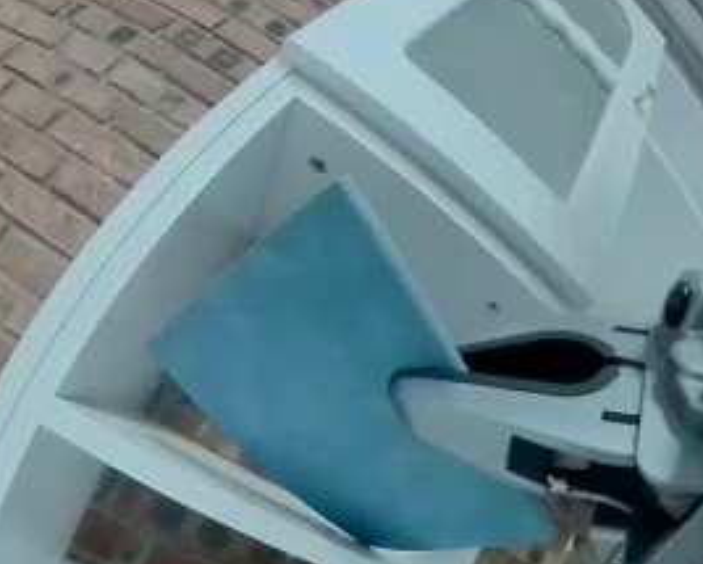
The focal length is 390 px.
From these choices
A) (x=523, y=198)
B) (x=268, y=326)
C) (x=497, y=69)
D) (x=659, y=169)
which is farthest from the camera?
(x=659, y=169)

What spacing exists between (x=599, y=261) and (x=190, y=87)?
606 mm

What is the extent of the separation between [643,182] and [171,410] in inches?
27.16

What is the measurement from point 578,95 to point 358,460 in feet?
1.416

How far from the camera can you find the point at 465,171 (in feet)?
0.924

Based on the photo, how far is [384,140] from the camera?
287 millimetres

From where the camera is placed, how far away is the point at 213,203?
0.887ft

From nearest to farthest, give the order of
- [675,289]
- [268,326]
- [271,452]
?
[675,289] < [268,326] < [271,452]

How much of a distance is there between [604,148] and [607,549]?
38.8 centimetres

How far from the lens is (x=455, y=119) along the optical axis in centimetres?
29.5

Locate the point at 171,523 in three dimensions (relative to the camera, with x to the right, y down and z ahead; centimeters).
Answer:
(-23.1, 27.2, 41.0)

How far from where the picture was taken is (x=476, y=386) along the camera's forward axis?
5.35 inches

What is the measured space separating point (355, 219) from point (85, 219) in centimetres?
49.8

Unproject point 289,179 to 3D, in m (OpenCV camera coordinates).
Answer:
(-0.052, -0.087, 0.357)

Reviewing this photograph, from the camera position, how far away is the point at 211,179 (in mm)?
241

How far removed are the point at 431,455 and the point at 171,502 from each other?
39.9 centimetres

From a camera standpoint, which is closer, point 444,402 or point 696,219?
point 444,402

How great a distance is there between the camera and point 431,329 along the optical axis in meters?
0.154

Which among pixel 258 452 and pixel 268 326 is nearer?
pixel 268 326

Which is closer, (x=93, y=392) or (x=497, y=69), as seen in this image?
(x=93, y=392)

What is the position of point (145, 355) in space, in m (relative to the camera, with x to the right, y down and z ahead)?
(-0.166, 0.050, 0.310)

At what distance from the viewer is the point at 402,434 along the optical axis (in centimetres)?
17.4

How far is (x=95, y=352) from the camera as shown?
0.209 metres
